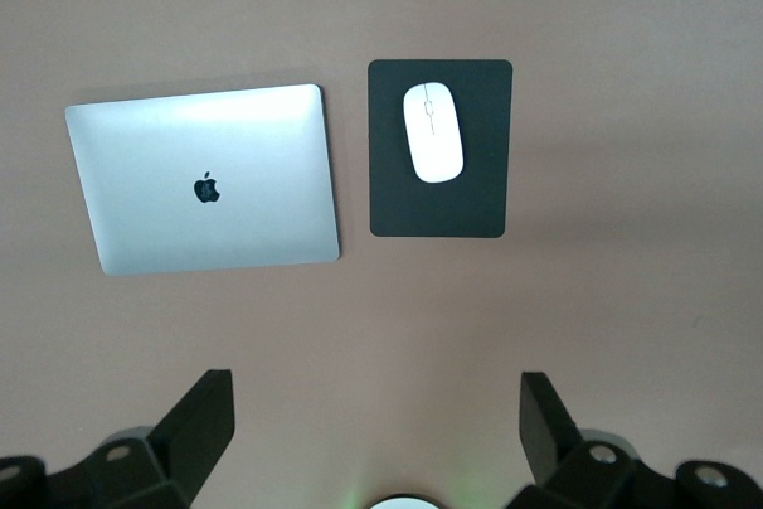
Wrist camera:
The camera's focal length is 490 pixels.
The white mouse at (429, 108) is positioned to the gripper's right.
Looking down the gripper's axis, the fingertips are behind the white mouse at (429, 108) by 39 centimeters.
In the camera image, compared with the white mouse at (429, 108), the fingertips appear lower.
